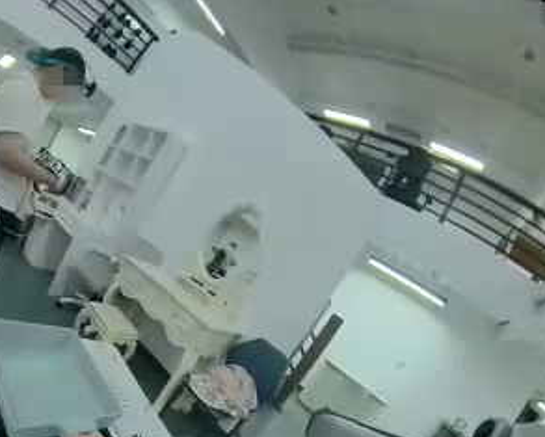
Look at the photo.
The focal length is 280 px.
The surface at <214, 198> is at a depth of 2437mm.
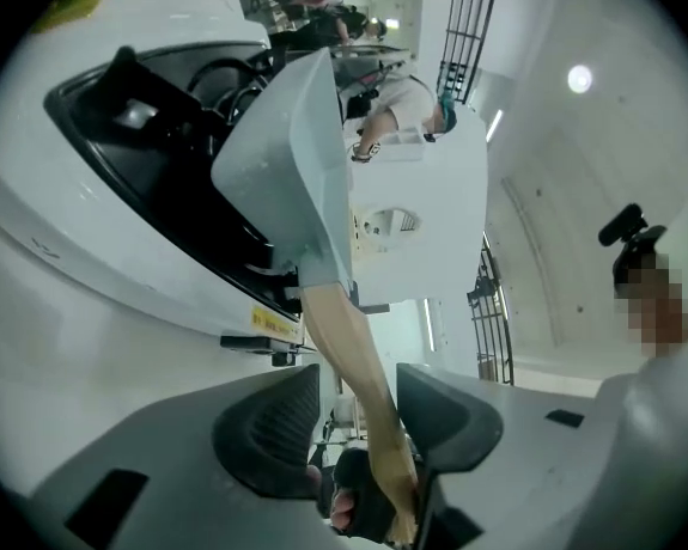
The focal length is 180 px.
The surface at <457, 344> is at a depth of 2944mm.
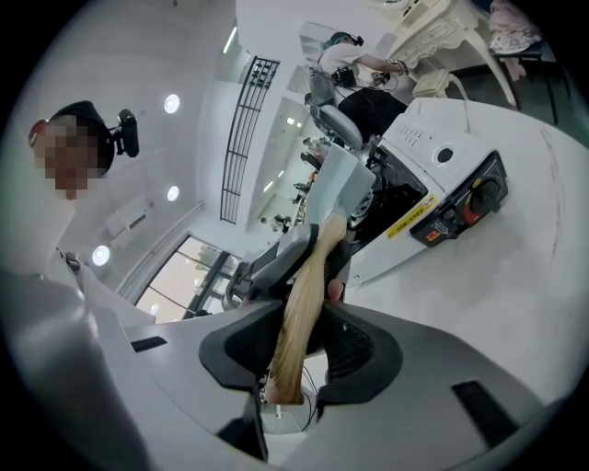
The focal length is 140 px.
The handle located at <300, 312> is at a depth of 82mm.
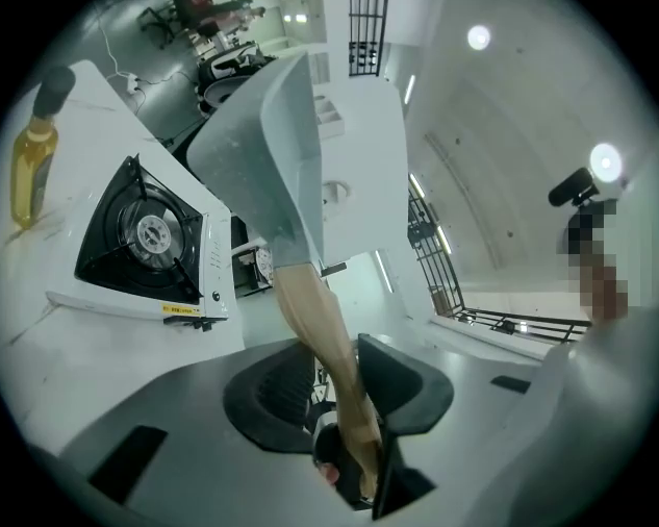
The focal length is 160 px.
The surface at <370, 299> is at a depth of 4369mm.
